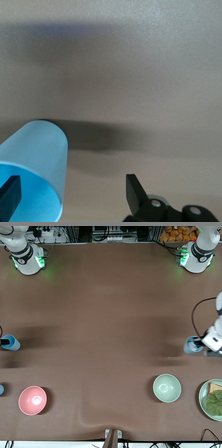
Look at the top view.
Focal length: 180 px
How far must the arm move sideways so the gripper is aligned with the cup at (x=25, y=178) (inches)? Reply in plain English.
Relative to the jaws, the side-to-side position of the cup at (x=25, y=178) is 2.1 inches to the left.
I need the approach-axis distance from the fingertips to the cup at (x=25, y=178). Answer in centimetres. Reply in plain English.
The forward distance from the fingertips along the approach axis to the cup at (x=25, y=178) is 2.6 centimetres.
